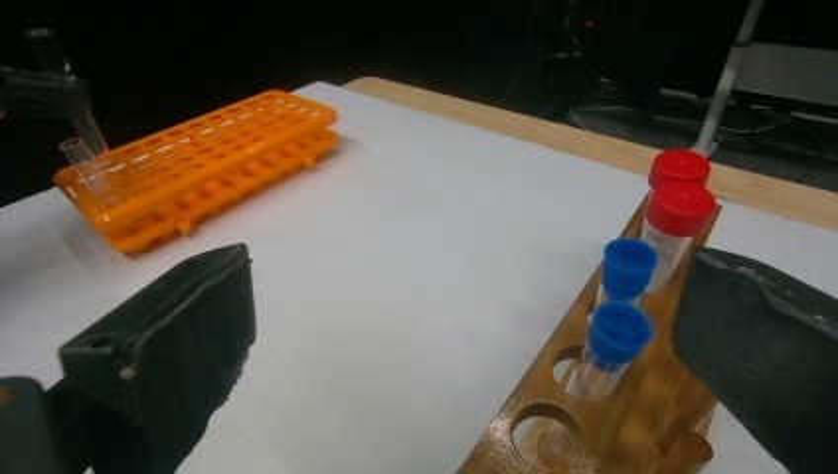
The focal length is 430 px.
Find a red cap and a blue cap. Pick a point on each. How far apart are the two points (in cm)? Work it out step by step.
Red cap: at (682, 202), depth ≈ 15.3 cm
Blue cap: at (621, 324), depth ≈ 12.8 cm
Gap in the image plane ≈ 5.1 cm
Depth gap = 15.3 − 12.8 = 2.5 cm
Total distance = √(gap in the image plane² + depth gap²) = √(5.1² + 2.5²) = 5.7 cm
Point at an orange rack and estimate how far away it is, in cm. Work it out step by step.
Position in the image: (182, 172)
Edge pixels: (85, 216), (334, 121)
Size in the image = √((334 − 85)² + (216 − 121)²) = 267 px
Physical size ≈ 23.1 cm
Depth = focal length × physical size ÷ size in the image = 430 × 23.1 ÷ 267 = 37.2 cm
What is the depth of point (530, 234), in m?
0.346
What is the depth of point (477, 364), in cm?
25.7
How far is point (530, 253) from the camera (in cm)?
32.9
